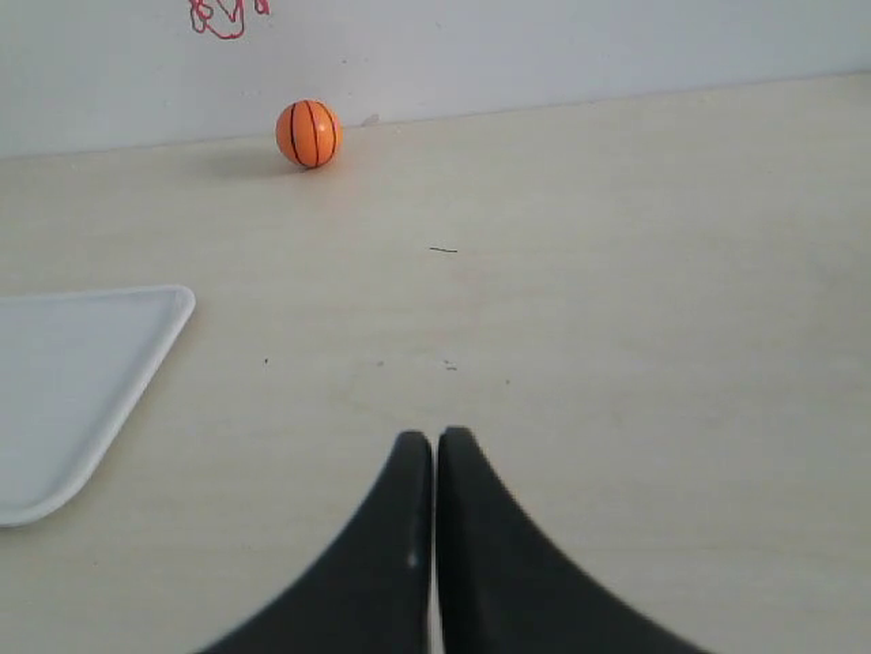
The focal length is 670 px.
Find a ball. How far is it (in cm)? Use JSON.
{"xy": [309, 134], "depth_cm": 60.8}
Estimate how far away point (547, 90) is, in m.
0.653
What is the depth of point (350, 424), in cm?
35.9
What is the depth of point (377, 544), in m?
0.081
